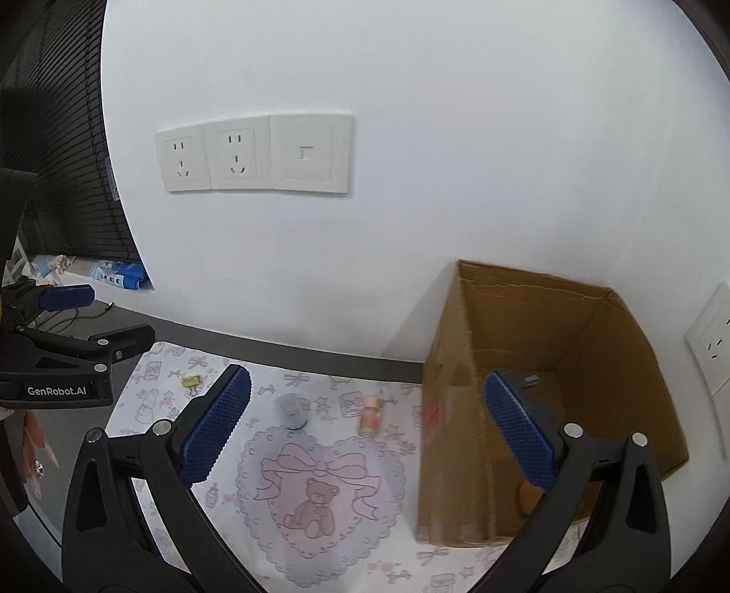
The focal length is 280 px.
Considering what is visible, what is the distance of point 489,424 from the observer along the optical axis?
0.363 m

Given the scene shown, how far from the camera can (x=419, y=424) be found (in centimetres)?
37.7

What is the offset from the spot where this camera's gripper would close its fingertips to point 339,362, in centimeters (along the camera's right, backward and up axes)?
(-4.1, -33.4, -8.8)

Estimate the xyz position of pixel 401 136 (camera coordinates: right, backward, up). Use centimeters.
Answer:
(3.8, -25.1, 15.2)

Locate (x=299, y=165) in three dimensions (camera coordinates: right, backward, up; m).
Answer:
(-0.068, -0.276, 0.131)

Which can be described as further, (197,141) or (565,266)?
(565,266)

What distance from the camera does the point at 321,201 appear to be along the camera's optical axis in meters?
0.306

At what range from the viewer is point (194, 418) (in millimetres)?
69

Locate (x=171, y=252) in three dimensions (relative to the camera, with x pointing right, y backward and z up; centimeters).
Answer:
(-30.5, -37.0, 5.8)

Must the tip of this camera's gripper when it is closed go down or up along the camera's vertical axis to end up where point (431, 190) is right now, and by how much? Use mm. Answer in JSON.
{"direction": "up", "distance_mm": 143}

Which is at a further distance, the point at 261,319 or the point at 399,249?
the point at 261,319

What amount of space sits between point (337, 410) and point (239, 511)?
214 millimetres

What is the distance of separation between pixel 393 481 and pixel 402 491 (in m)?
0.019

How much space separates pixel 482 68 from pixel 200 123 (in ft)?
1.006

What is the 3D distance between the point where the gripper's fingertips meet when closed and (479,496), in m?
0.132

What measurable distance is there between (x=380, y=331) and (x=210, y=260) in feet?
0.932

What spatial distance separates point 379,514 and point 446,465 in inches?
5.42

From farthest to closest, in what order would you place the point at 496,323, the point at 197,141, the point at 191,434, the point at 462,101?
the point at 496,323
the point at 197,141
the point at 462,101
the point at 191,434

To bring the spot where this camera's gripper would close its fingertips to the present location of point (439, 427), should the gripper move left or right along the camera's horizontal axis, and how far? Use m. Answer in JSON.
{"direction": "right", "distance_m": 0.086}

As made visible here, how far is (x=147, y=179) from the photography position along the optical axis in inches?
11.31

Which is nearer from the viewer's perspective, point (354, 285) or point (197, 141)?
point (197, 141)

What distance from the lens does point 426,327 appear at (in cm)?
41.8

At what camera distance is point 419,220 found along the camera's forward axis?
1.018 ft

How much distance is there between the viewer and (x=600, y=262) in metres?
0.308

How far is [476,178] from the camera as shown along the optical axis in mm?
270

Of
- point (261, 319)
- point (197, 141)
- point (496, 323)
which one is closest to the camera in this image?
point (197, 141)

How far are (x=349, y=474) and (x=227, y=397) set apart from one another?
12.23 inches
